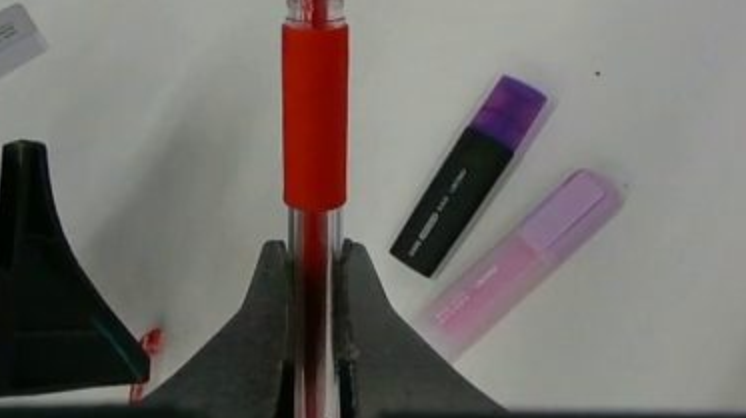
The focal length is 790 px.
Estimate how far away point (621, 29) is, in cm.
38.9
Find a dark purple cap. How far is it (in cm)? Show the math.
Pixel: (509, 113)
Opposite edges: (492, 138), (527, 84)
Apparent span = √((527 - 492)² + (138 - 84)²) = 64 px
Physical span ≈ 3.2 cm
Depth = focal length × physical span / apparent span = 790 × 3.2 / 64 = 39.5 cm
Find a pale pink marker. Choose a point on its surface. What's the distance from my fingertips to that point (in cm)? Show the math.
Where the fingertips would meet: pixel (319, 264), depth ≈ 14.9 cm
Pale pink marker: pixel (585, 203), depth ≈ 34.8 cm
Ahead = object depth - fingertip depth = 34.8 - 14.9 = 19.9 cm
Right of the fingertips ≈ 11.5 cm
Down from the fingertips ≈ 0.1 cm
Distance = √(ahead² + right² + down²) = √(19.9² + 11.5² + 0.1²) = 23.0 cm
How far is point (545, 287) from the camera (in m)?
0.355
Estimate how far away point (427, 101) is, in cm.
40.8
